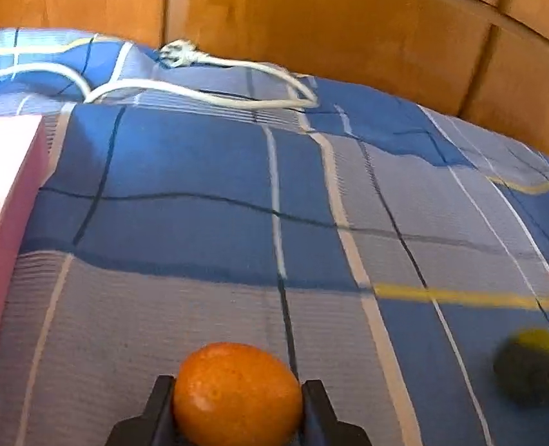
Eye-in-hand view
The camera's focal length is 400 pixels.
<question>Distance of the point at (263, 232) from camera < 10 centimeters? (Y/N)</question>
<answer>N</answer>
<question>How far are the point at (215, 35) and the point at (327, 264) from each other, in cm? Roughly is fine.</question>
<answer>They're about 32 centimeters apart.</answer>
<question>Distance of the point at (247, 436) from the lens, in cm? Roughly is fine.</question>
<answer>I'd estimate 9 centimeters.</answer>
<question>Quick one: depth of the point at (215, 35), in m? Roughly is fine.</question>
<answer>Depth: 0.40 meters.</answer>
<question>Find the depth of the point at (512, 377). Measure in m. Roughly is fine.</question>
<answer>Approximately 0.13 meters.</answer>
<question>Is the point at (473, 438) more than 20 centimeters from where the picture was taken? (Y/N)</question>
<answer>N</answer>
